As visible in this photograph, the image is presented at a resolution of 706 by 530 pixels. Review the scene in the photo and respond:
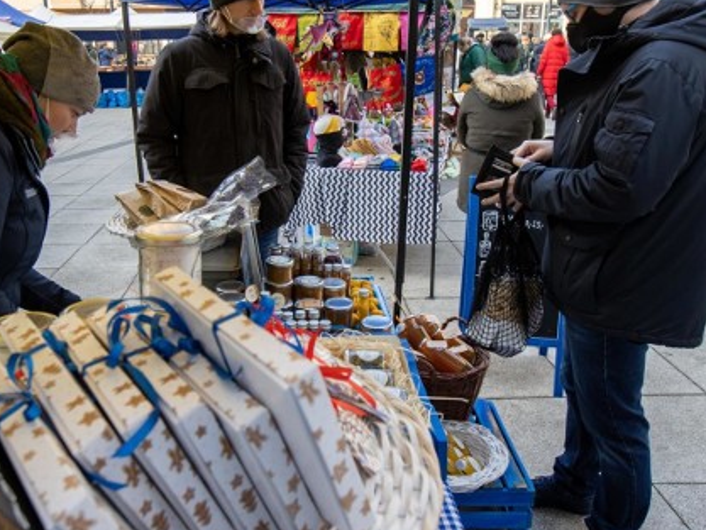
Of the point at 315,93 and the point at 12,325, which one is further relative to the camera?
the point at 315,93

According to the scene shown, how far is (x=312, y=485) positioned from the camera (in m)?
0.79

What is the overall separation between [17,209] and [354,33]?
6.89 metres

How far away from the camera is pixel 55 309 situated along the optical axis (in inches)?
71.8

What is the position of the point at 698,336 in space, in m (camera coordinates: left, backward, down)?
(-1.06, -2.05, 0.22)

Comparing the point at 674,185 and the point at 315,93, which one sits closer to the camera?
the point at 674,185

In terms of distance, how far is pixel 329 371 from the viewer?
1.07m

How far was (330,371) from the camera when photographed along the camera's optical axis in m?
1.07

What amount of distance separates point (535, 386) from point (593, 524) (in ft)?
4.68

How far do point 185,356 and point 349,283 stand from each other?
189 centimetres

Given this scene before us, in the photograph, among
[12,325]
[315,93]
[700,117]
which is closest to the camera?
[12,325]

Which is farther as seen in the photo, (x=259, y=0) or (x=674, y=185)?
(x=259, y=0)

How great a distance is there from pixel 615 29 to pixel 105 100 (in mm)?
22261

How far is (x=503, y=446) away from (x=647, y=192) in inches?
41.9

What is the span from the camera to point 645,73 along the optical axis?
1.78m

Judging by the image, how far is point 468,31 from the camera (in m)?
25.4

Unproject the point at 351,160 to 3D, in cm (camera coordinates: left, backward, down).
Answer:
(2, -536, -91)

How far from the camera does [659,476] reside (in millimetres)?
2976

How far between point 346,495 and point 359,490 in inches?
0.9

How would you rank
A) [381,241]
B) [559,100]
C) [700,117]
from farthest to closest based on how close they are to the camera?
[381,241], [559,100], [700,117]

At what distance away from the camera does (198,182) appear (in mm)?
3024

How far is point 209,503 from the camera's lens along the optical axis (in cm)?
78

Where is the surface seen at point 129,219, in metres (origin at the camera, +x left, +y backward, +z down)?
(0.67, -1.83, -0.14)
